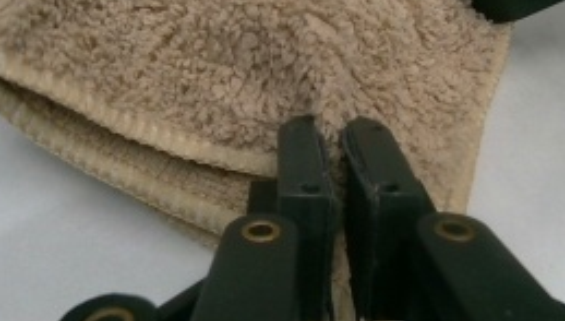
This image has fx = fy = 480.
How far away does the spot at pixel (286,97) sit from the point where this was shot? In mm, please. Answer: Approx. 101 millimeters.
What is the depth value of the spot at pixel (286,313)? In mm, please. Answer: Approx. 55 millimeters.
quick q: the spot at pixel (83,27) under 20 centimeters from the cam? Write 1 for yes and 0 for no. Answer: 1
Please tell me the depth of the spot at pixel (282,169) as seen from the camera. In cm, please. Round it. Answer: Approx. 8 centimeters.
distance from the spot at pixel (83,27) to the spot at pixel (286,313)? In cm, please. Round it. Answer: Approx. 7 centimeters.
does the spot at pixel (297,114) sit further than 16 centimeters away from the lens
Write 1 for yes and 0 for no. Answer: 0
